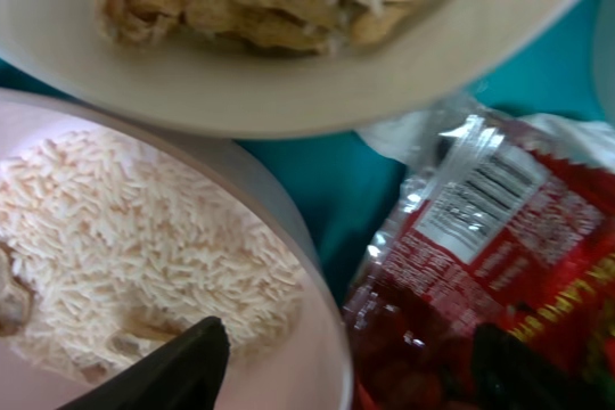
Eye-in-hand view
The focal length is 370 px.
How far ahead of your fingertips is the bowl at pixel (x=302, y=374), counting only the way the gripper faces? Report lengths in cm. approx. 0.8 centimeters
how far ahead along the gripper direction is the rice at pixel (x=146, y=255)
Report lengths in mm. approx. 17 millimeters
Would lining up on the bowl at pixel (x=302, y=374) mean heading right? no
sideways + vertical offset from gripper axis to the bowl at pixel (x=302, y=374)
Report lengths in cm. left by 1.4 centimeters, down by 2.3 centimeters
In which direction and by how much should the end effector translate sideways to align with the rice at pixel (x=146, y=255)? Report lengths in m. left by 0.058 meters
